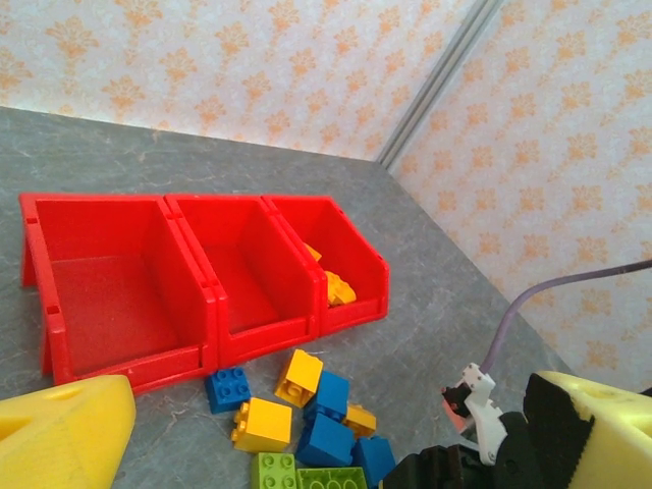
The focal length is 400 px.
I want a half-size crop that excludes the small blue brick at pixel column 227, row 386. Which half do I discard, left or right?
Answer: Left
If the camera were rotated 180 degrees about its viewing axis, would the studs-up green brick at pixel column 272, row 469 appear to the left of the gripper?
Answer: No
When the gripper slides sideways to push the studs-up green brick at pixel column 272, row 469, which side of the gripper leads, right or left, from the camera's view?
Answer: Left
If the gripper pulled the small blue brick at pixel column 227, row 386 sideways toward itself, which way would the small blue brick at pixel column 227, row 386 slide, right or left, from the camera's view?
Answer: Right
